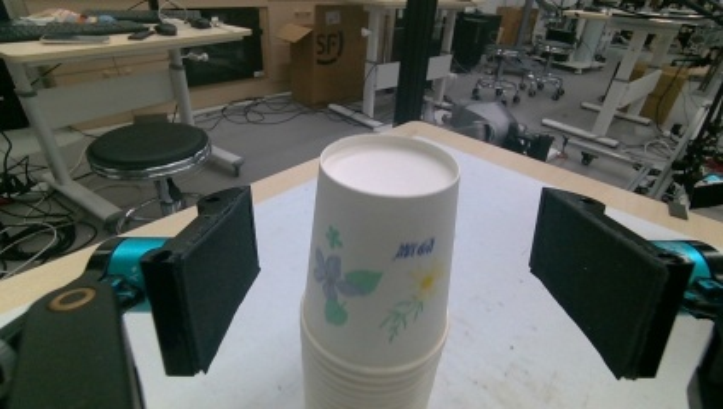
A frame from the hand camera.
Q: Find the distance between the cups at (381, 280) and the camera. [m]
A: 0.13
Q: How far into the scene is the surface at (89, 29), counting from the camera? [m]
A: 1.19
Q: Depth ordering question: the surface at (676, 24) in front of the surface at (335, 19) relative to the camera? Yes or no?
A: yes
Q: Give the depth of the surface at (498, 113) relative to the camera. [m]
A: 1.98
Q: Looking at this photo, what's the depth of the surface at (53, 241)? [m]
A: 1.26
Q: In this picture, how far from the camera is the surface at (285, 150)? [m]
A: 2.04
